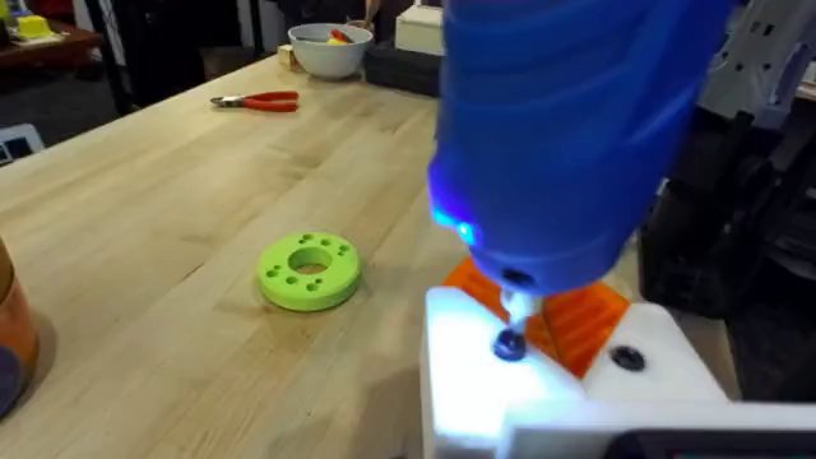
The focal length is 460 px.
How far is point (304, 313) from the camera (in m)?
0.382
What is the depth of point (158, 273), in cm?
40.9
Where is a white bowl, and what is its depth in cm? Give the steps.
Location: (330, 47)
Edges: (293, 51), (365, 51)
Span in pixels = 365 - 293 = 72 px
True span ~ 12.4 cm
Depth = focal length * true span / span in pixels = 460 * 12.4 / 72 = 79.2 cm
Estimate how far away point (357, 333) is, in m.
0.368
